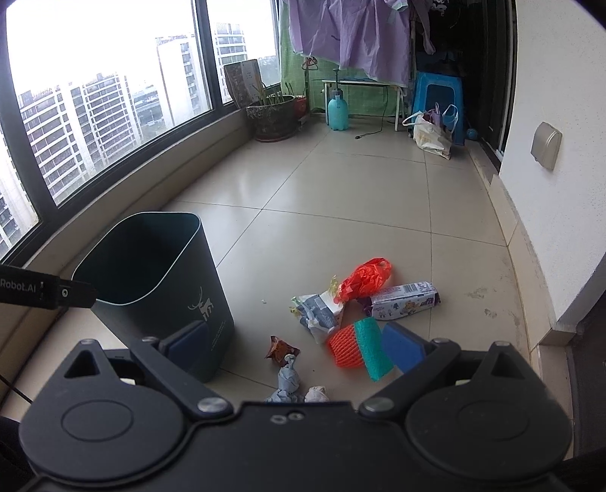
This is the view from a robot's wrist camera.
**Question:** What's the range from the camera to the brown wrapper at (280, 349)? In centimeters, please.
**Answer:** The depth is 55.2 centimeters.

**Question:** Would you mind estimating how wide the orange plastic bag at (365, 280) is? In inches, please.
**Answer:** The orange plastic bag at (365, 280): about 2.7 inches.

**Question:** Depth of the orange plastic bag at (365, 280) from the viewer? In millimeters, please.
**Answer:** 635 millimeters or so.

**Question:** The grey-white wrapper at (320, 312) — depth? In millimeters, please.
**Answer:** 585 millimeters from the camera.

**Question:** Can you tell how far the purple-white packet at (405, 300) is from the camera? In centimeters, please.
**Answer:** 59.7 centimeters, roughly.

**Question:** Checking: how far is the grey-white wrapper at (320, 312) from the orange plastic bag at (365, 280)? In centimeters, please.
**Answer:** ~13.3 centimeters

